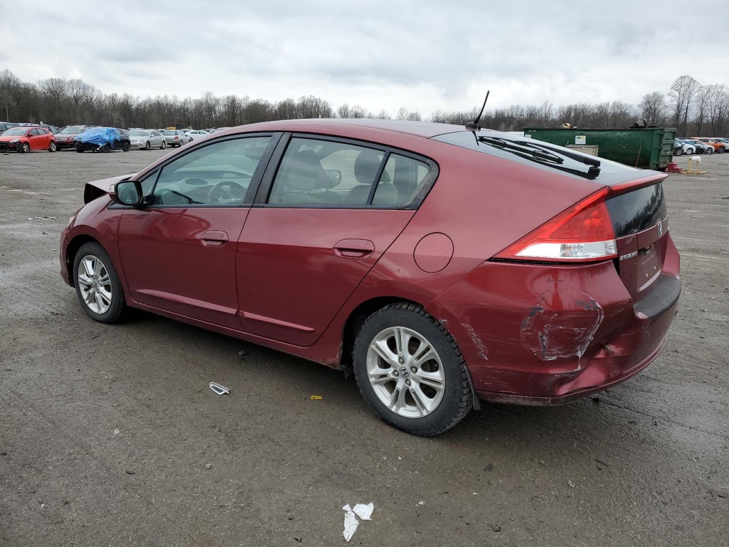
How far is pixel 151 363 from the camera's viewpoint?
394 cm

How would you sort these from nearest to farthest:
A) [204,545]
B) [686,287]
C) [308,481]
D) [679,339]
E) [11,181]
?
[204,545] → [308,481] → [679,339] → [686,287] → [11,181]

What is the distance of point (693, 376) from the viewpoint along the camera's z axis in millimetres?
3863

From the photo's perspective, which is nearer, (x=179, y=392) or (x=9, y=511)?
(x=9, y=511)

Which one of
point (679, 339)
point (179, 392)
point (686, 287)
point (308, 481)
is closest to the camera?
point (308, 481)

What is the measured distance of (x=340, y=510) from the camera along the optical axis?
249cm

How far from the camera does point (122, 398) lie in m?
3.43

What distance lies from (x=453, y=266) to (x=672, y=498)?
144cm

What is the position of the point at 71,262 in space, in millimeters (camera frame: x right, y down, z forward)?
(-2489, -89, 4871)

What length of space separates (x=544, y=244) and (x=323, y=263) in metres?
1.18

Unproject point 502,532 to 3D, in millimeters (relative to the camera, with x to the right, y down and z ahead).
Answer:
(572, 1072, 2375)

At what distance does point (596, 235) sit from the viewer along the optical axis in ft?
8.42

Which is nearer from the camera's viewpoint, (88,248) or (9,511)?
(9,511)

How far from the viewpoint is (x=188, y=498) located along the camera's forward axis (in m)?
2.54

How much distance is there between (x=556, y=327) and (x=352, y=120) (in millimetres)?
1873

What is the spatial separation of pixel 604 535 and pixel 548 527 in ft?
0.73

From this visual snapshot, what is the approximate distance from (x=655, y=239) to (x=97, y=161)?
28.6 meters

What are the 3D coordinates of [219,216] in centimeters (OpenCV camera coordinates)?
(-92, -36, 364)

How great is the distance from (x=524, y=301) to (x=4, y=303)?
472 centimetres

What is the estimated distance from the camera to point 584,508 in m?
2.52

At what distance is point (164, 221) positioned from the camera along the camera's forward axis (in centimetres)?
396

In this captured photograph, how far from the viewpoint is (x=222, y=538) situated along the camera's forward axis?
2.31 metres

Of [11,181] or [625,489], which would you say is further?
[11,181]
